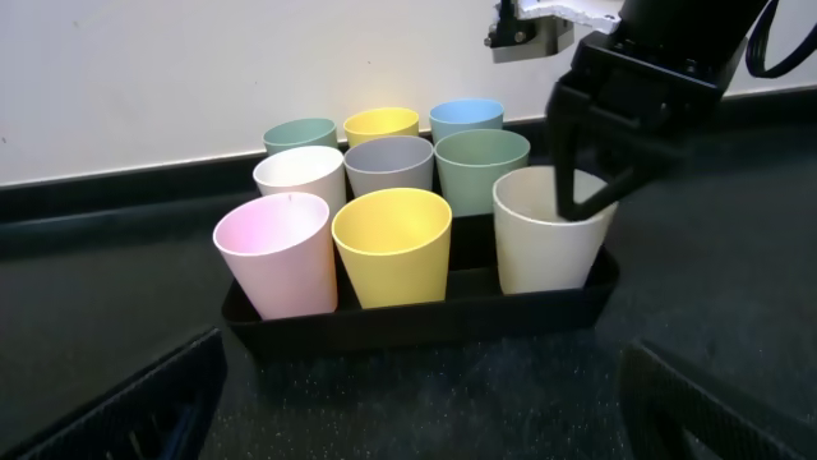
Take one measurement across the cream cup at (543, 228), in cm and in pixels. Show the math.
True size ≈ 6.8 cm
Edge pixels: (496, 232), (610, 223)
Size in pixels = √((610 - 496)² + (232 - 223)²) = 114 px
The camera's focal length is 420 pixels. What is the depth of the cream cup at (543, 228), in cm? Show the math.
Depth = focal length × true size / size in pixels = 420 × 6.8 / 114 = 25.1 cm
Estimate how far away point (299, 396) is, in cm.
26.5
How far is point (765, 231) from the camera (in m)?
0.35
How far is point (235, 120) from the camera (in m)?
0.48
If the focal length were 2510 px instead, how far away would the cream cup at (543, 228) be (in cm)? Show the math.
Depth = focal length × true size / size in pixels = 2510 × 6.8 / 114 = 149.7 cm
